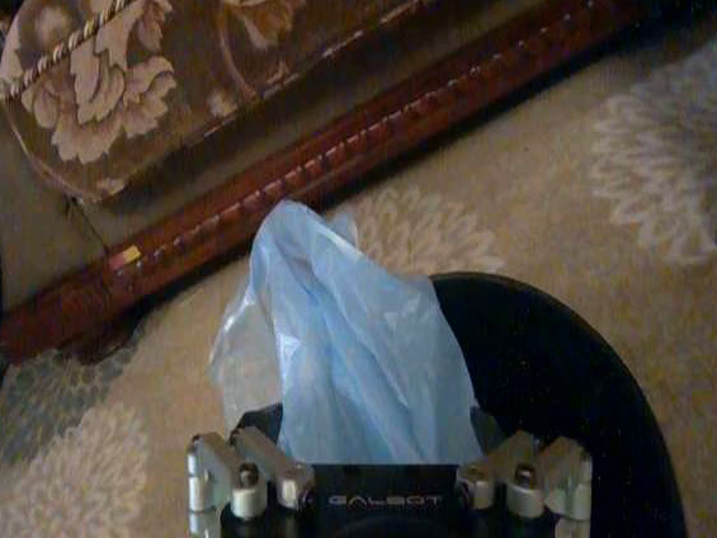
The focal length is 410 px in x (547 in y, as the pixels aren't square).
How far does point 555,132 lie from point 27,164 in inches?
34.47

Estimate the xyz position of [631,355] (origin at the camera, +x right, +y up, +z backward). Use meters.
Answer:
(0.316, -0.076, -0.478)

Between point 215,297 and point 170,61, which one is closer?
point 170,61

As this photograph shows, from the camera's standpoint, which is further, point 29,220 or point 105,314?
point 105,314

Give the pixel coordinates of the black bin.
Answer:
(575, 387)

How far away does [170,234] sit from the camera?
731mm

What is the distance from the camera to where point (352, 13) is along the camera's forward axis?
0.546 metres

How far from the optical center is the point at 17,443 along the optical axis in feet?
2.576

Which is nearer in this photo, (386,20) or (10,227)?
(386,20)

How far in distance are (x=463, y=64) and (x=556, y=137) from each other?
0.200 m

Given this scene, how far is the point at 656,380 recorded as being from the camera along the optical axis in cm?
45.4

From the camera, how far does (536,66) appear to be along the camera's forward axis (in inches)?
28.26

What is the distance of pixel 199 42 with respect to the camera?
531mm

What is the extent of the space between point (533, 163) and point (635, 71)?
24.3 cm

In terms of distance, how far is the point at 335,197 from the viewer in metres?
0.875

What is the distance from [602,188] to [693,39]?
13.23 inches

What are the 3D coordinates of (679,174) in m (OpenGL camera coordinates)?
(0.465, 0.102, -0.604)

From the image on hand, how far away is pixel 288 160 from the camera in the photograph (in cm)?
72.0
